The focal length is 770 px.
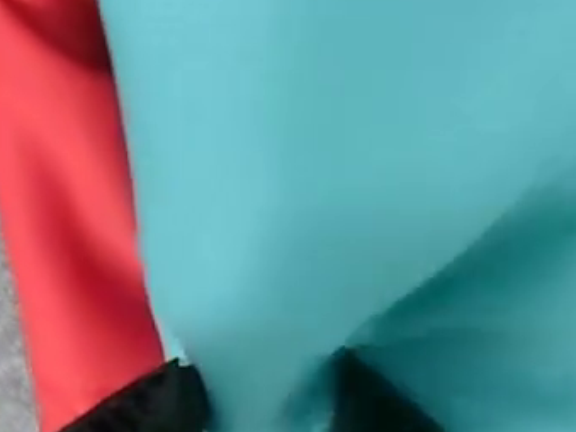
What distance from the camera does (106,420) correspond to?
0.363 feet

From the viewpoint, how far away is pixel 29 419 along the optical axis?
7.26 inches

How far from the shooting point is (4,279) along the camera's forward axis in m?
0.166

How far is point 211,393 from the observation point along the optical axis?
0.442ft
